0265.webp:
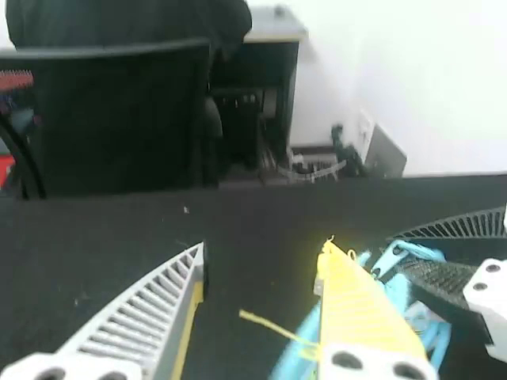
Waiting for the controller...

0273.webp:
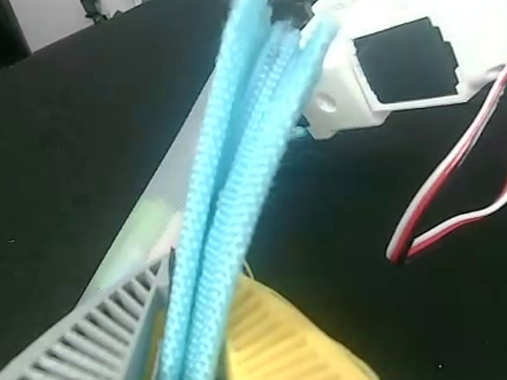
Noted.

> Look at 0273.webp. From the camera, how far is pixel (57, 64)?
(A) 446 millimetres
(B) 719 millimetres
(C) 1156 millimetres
(A)
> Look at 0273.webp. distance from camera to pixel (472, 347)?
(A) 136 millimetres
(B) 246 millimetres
(B)
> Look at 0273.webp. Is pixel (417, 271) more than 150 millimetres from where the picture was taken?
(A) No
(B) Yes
(B)
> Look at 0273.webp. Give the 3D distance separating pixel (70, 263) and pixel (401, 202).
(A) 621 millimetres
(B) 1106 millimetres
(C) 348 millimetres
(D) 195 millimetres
(D)
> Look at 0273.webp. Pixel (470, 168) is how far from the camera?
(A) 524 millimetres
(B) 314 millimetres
(B)
